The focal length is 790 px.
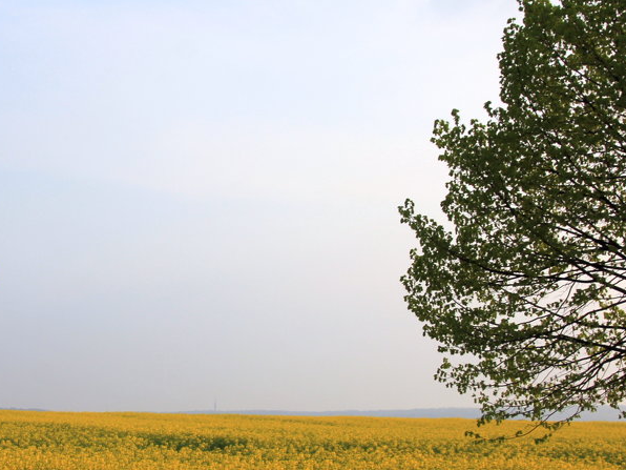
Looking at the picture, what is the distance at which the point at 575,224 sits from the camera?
1132 cm

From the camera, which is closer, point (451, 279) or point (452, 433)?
point (451, 279)

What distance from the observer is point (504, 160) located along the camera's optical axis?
38.0 feet

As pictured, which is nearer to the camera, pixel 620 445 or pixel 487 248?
pixel 487 248

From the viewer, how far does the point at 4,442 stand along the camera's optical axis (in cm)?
2570

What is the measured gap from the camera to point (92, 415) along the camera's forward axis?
4441cm

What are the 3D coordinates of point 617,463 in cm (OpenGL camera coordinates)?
(943, -717, -2559)

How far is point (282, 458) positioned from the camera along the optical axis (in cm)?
2293

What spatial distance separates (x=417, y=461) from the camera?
70.0 feet

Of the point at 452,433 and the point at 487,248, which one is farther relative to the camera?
the point at 452,433

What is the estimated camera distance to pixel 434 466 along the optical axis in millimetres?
20167

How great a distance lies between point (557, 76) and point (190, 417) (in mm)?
36269

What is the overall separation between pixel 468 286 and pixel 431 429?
2664cm

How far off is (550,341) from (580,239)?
146 cm

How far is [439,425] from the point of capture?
134ft

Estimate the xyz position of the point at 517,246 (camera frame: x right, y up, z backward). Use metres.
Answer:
(2.79, -0.18, -11.32)

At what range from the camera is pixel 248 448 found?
25568 millimetres

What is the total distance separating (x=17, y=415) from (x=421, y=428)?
845 inches

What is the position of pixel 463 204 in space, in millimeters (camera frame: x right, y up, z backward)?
(2185, 431, -12010)

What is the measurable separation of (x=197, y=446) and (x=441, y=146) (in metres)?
17.8

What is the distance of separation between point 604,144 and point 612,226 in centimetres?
119
